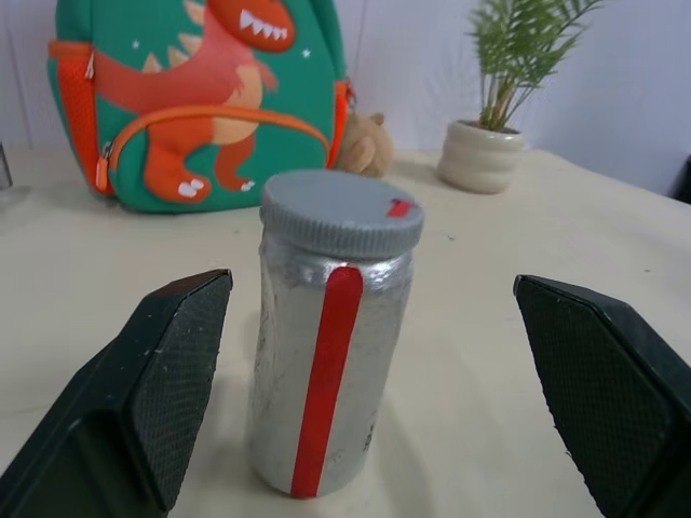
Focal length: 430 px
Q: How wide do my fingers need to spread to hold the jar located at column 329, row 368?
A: 42 millimetres
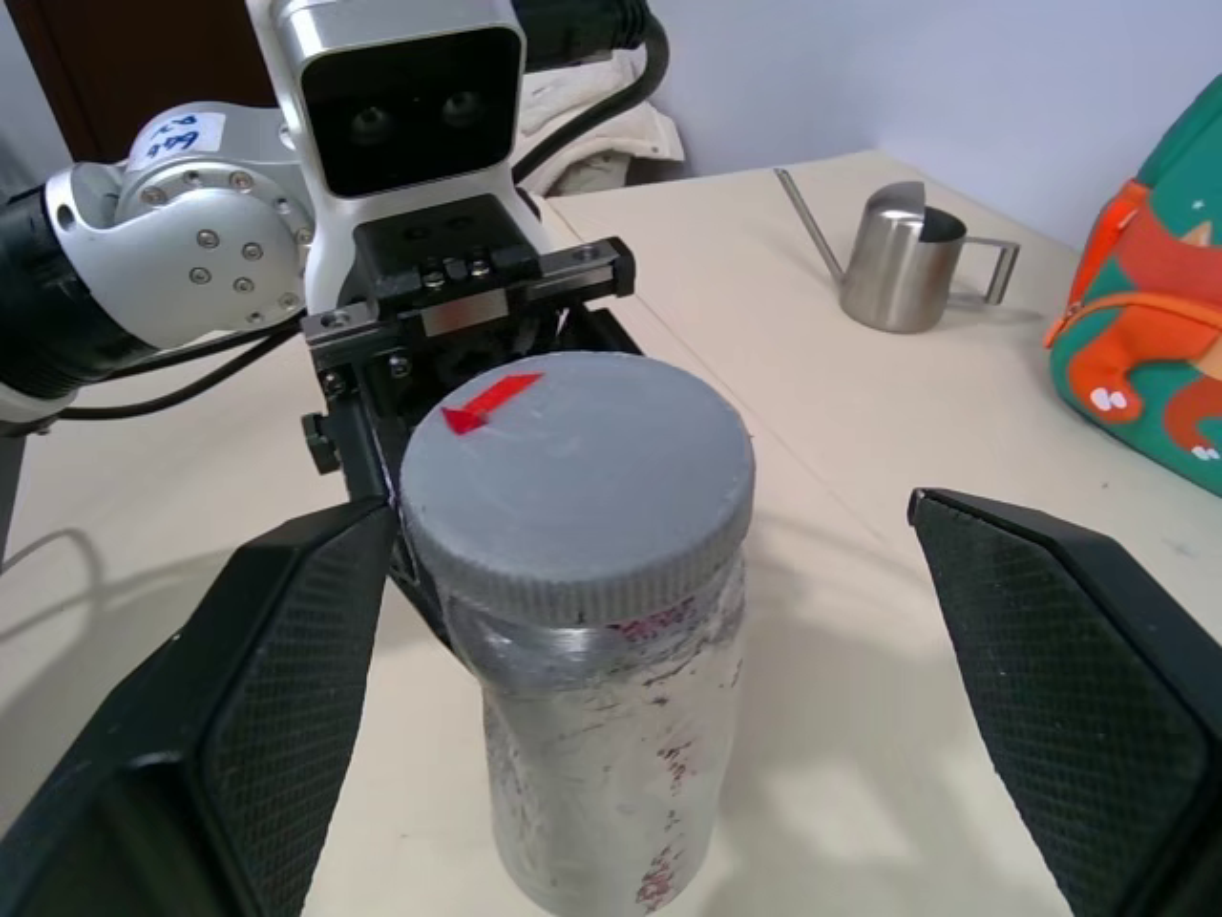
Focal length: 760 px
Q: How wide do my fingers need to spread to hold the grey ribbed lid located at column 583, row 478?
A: 45 millimetres
